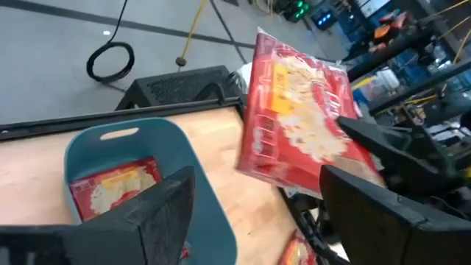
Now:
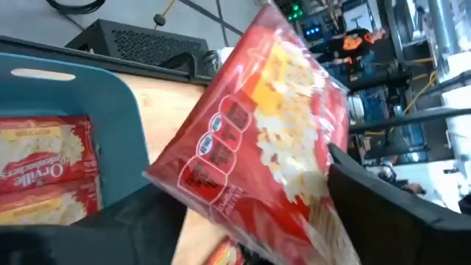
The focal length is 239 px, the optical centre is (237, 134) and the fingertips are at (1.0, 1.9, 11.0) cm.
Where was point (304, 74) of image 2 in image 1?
[302, 75]
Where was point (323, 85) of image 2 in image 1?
[321, 75]
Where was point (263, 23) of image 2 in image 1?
[261, 52]
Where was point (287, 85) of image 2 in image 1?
[292, 89]
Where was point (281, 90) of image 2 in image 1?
[289, 95]
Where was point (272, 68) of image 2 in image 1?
[278, 83]
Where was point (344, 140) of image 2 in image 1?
[350, 110]
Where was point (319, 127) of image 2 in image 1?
[324, 109]
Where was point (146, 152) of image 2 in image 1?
[204, 173]
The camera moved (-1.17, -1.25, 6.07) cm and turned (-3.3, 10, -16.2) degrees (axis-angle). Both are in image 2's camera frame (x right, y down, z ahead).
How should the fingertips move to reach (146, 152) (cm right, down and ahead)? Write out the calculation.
Same point in image 1: (204, 173)
Lens distortion: small
Without the rotation = (204, 173) rotated by (3.3, -10, 16.2) degrees = (153, 143)
Shift in y = 143 − 152 = -9 px, too small to triangulate
Estimated depth ≈ 33.4 cm
Right of the camera = (x − centre x) × depth ÷ focal length = (146 − 237) × 33.4 ÷ 239 = -12.7 cm
Down from the camera = (y − centre y) × depth ÷ focal length = (152 − 134) × 33.4 ÷ 239 = 2.5 cm
From the fingertips = (right, down, depth) − fingertips = (-12.7, 2.5, 33.4) − (1.0, 1.9, 11.0) = (-13.7, 0.6, 22.4) cm
Would closing now pinch that exact spot? no
